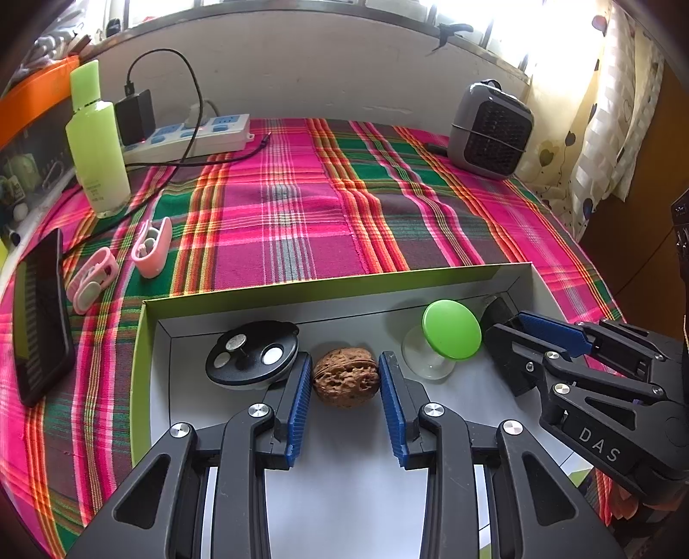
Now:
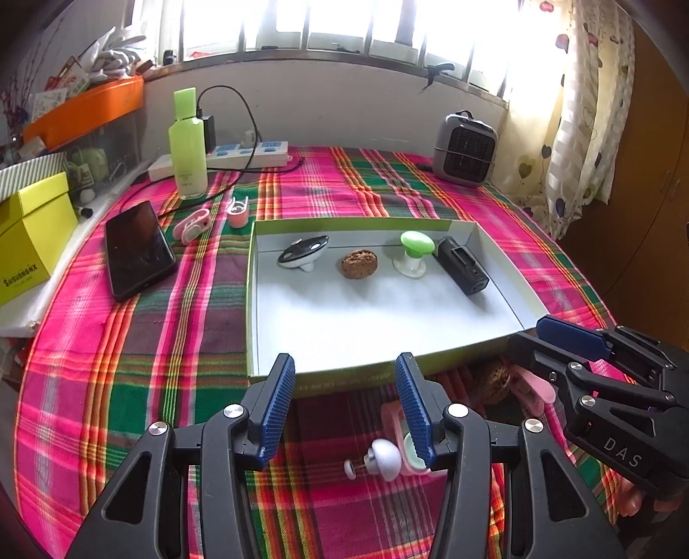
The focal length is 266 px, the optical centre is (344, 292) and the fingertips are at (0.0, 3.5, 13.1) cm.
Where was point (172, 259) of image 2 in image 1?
[66, 346]
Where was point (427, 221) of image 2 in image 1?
[462, 267]
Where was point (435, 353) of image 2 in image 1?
out of view
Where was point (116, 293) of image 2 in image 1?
[23, 396]
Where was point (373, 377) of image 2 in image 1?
out of view
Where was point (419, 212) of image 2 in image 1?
[438, 228]
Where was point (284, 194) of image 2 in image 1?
[228, 202]
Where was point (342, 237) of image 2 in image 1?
[319, 308]
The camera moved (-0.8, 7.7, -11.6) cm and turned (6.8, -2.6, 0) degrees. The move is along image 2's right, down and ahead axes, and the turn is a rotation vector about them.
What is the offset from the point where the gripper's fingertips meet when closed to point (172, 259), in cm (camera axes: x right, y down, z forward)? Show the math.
Match in image 1: (66, 346)
Lens distortion: too large to triangulate
Depth ~ 20.9 cm
Right of the camera ~ -16.1 cm
Down from the camera ~ -3.1 cm
From the fingertips = (right, down, depth) - fingertips = (-16.1, -3.1, 20.9) - (0.0, 3.5, 13.1) = (-16.1, -6.6, 7.8) cm
Would closing now pinch that exact spot? no
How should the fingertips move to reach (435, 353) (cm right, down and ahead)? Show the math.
Match in image 1: out of view, so can't triangulate
Depth ~ 14.4 cm
Right of the camera ~ 5.2 cm
Down from the camera ~ 3.5 cm
From the fingertips = (right, down, depth) - fingertips = (5.2, 3.5, 14.4) - (0.0, 3.5, 13.1) = (5.2, 0.0, 1.3) cm
Would closing now pinch that exact spot? no
